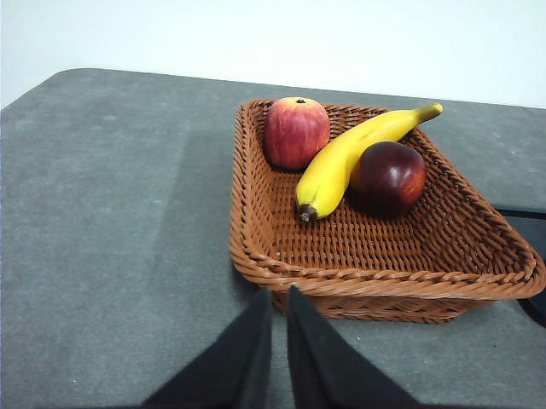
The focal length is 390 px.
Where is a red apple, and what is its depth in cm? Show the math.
Pixel: (296, 131)
Endpoints: (296, 97), (296, 169)
Span in pixels = 169 − 97 = 72 px
Actual span ≈ 7.4 cm
Distance = focal length × actual span ÷ span in pixels = 390 × 7.4 ÷ 72 = 40.1 cm
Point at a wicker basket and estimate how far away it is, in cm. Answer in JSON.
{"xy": [384, 273], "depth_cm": 21.7}
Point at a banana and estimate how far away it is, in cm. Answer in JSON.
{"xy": [350, 157], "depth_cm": 36.9}
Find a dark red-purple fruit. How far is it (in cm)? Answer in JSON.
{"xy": [390, 176], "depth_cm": 32.8}
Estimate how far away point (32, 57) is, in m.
0.654
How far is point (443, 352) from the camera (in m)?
0.254
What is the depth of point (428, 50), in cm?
70.7
